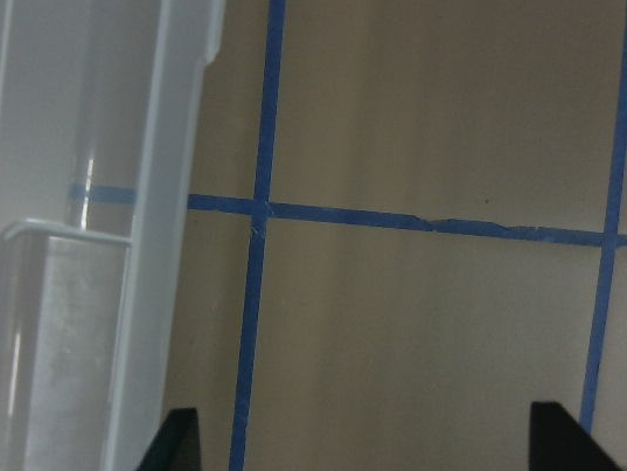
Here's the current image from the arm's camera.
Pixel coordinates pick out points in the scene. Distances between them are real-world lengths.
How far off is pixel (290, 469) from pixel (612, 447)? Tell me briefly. Straight-line distance, pixel (612, 447) to pixel (290, 469): 8.9 inches.
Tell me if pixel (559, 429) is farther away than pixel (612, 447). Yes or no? no
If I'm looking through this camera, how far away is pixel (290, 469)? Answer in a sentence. Pixel (290, 469) appears at a camera distance of 14.6 inches.
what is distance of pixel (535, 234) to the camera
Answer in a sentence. From where the picture was taken, pixel (535, 234) is about 14.2 inches away.
